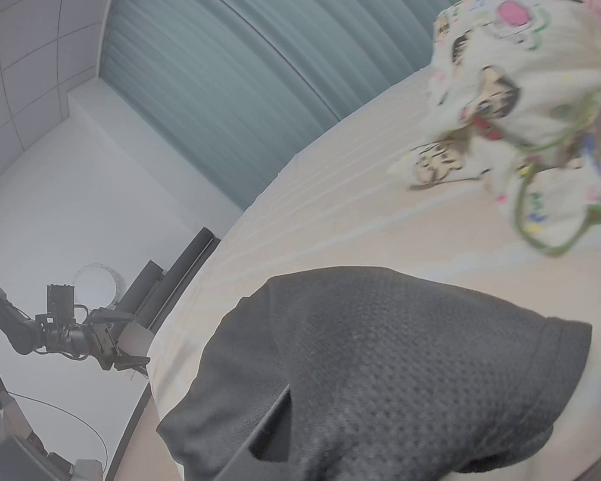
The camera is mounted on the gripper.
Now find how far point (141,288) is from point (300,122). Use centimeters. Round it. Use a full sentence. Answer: Between point (300,122) and point (141,288), the distance is 202 cm.
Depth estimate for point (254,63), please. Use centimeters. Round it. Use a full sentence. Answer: The depth of point (254,63) is 137 cm.
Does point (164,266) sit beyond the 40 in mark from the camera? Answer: Yes.
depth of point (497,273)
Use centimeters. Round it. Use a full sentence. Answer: From the lens, point (497,273) is about 9 cm away.
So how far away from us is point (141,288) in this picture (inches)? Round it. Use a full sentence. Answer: In this image, the depth of point (141,288) is roughly 73 in.
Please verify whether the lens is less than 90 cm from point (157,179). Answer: No.
